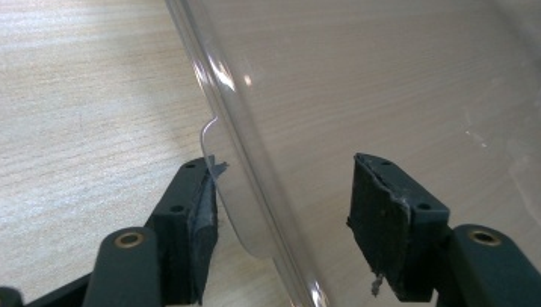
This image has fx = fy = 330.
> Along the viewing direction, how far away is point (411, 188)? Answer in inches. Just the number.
3.1
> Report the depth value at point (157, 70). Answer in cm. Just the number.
12.5
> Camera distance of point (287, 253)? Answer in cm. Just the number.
11.6
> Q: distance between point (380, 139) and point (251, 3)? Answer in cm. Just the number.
9.1
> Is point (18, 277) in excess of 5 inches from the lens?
No.
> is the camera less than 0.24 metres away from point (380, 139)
Yes.
